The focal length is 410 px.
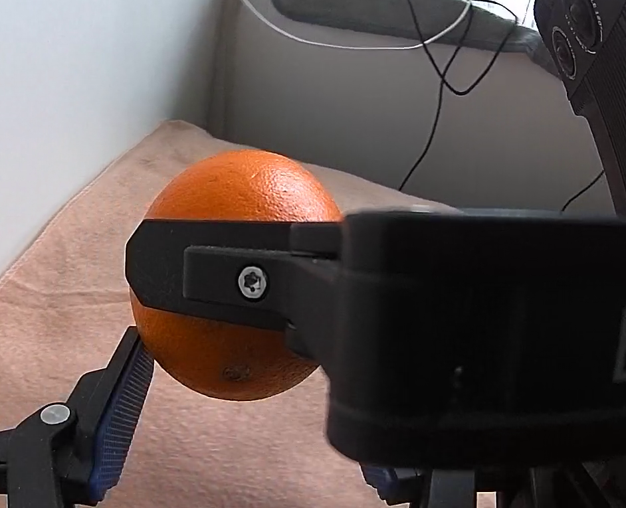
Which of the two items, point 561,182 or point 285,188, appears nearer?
point 285,188

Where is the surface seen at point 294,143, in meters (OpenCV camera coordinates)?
(-0.022, -0.138, 0.499)

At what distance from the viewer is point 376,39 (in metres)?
0.41

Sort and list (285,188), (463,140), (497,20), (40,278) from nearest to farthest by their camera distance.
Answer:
1. (285,188)
2. (40,278)
3. (497,20)
4. (463,140)

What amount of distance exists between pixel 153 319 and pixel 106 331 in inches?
4.28

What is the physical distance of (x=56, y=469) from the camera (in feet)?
0.19

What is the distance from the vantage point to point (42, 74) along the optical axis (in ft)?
0.51

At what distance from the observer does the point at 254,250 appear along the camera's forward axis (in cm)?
7.2

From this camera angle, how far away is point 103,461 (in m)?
0.07

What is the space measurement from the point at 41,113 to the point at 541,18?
216mm

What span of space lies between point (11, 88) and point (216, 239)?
0.15 meters

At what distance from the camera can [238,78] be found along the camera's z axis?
460mm

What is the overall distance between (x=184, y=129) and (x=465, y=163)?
0.34 meters

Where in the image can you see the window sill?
(383, 6)

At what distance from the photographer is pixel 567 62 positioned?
0.07 metres

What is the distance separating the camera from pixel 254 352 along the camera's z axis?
9.3cm

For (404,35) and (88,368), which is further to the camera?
(404,35)

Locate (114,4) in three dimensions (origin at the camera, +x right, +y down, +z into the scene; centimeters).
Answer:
(-11.5, -15.2, 19.3)
